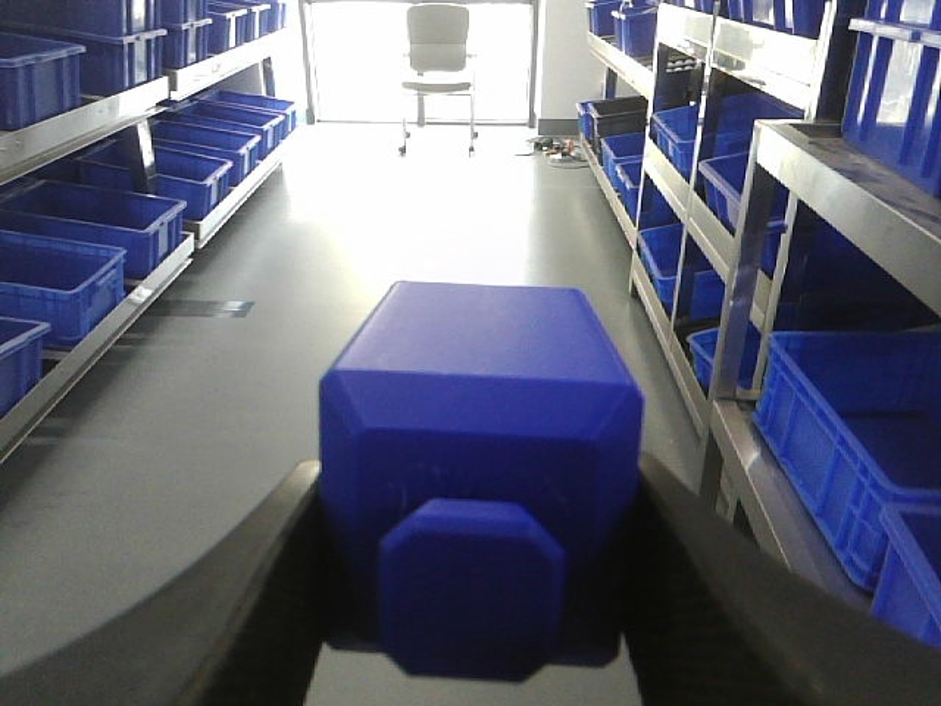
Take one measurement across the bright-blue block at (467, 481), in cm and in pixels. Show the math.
True size ≈ 4.6 cm
Endpoints: (319, 475), (637, 488)
Apparent size = √((637 − 319)² + (488 − 475)²) = 318 px
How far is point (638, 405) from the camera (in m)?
0.10
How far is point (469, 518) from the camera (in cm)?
8.9
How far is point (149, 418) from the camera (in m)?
1.96
